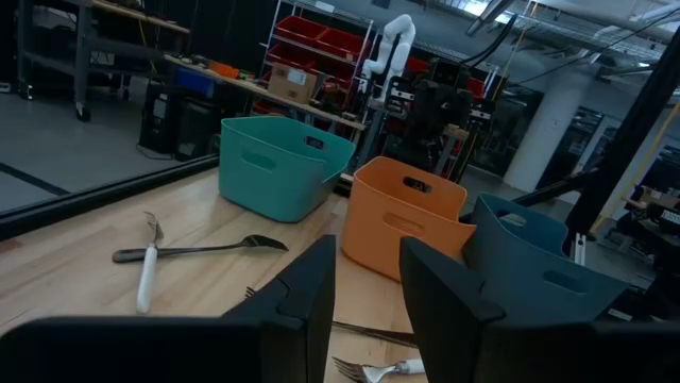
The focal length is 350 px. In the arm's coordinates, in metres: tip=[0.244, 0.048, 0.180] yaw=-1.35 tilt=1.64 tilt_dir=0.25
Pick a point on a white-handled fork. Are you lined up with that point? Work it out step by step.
White-handled fork: pixel (147, 275)
Where the gripper would land if lowered vertically: below the picture
Error right in the picture ≈ -0.151 m
Error up in the picture ≈ 0.196 m
Picture right, in the arm's axes = (cos(yaw), sin(yaw)) = (cos(-1.35), sin(-1.35)) = (0.219, -0.976)
Picture up, in the arm's axes = (-sin(yaw), cos(yaw)) = (0.976, 0.219)
Move = error right * picture right + error up * picture up = -0.151 * (0.219, -0.976) + 0.196 * (0.976, 0.219) = (0.158, 0.190) m
Target = tip + move = (0.244, 0.048) + (0.158, 0.190) = (0.402, 0.238) m
Length of the move = sqrt(0.158^2 + 0.190^2) = 0.247 m
Lined up (within 0.02 m)? 0.247 >= 0.02, so no
